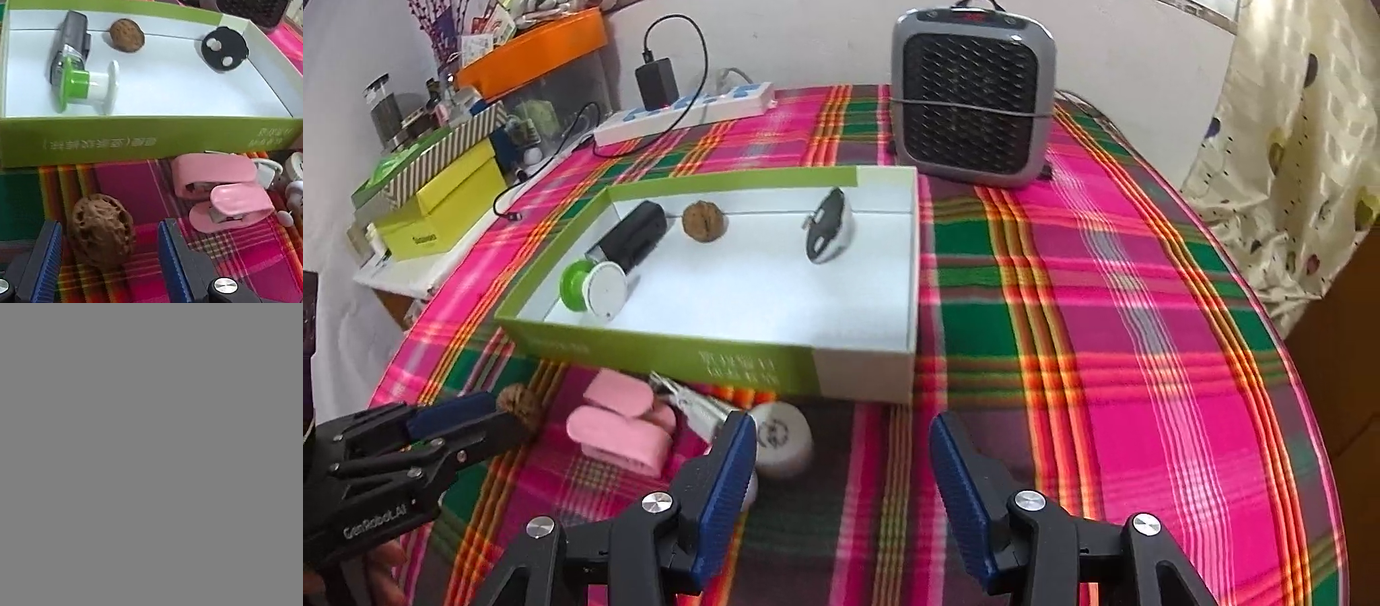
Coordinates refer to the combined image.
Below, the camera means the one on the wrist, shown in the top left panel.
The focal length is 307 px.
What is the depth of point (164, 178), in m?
0.171
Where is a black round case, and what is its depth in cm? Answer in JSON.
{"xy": [224, 49], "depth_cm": 24.9}
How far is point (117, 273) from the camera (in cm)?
13.1
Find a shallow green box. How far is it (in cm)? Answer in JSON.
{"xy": [159, 139], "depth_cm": 15.9}
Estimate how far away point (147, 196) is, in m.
0.161
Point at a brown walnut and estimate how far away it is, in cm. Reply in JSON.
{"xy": [103, 229], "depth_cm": 11.8}
